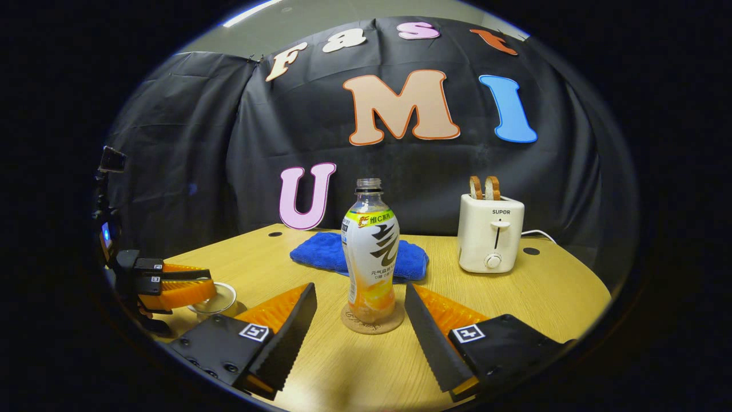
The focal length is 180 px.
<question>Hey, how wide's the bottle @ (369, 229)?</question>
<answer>5.4 centimeters.</answer>
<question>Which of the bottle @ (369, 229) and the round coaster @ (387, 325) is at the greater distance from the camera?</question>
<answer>The round coaster.</answer>
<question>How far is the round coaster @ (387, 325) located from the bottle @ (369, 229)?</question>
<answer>16.1 centimeters.</answer>
